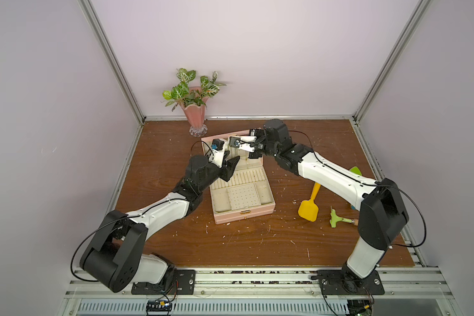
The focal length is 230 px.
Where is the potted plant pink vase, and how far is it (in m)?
(193, 100), 1.034 m
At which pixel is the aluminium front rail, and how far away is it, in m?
(215, 281), 0.769 m
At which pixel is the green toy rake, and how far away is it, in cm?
(333, 222), 86.5 cm
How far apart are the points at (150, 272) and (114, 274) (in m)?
0.189
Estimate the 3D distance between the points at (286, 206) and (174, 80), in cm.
70.9
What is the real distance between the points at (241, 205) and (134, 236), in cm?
46.4
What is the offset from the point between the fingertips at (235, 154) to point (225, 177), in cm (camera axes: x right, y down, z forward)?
-3.3, 7.4, -7.1
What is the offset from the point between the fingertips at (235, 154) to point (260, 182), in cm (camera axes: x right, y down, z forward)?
9.9, 11.8, 6.7
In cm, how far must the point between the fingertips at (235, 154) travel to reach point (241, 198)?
17.3
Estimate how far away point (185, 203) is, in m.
0.616
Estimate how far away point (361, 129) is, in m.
1.246
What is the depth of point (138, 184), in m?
1.000
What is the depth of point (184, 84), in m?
0.968
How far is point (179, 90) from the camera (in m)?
0.927
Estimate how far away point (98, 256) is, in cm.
44.3
